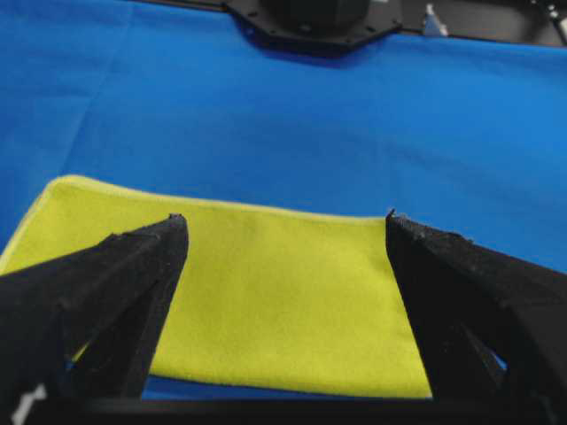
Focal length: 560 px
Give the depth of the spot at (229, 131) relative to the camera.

It's 52 cm away.

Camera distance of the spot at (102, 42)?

Depth: 61 cm.

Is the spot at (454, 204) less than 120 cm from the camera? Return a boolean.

True

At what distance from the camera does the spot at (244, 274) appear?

Somewhere near 39 cm.

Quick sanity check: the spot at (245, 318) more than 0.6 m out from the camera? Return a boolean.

False

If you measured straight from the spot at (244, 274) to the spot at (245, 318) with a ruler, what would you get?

Roughly 3 cm in a straight line.

